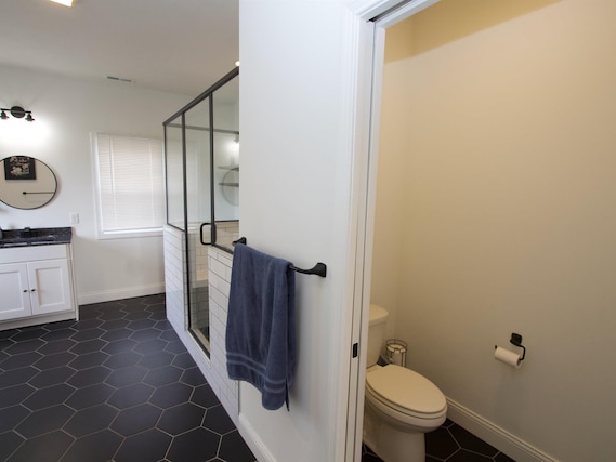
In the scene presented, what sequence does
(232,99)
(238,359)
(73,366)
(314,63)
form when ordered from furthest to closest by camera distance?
(73,366), (232,99), (238,359), (314,63)

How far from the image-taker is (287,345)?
1.22 meters

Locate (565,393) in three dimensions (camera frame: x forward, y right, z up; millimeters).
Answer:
(1541, 1228, -775)

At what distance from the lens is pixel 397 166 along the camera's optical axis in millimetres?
2085

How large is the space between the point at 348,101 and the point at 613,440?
1.84 m

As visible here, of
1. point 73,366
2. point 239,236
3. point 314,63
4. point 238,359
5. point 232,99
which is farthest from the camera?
point 73,366

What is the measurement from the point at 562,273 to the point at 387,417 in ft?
3.56

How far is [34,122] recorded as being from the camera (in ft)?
10.6

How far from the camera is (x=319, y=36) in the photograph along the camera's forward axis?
108 centimetres

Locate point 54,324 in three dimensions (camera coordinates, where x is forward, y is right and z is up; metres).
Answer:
(3.20, -2.63, -0.96)

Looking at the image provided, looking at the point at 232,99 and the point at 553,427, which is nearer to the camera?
the point at 553,427

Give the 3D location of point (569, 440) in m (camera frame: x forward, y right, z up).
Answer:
(1.53, 1.24, -1.00)

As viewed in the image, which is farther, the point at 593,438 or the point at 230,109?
the point at 230,109

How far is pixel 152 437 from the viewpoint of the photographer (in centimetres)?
181

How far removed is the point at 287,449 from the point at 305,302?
2.45 ft

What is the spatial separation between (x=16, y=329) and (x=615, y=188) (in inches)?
184

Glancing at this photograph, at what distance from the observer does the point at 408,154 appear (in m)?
2.10

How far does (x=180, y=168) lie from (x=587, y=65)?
2854 millimetres

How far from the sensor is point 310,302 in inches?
47.6

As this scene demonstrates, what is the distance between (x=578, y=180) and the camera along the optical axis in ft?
4.76

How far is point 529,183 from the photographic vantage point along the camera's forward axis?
63.0 inches

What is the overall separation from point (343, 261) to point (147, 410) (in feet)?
6.10

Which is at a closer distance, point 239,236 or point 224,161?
point 239,236
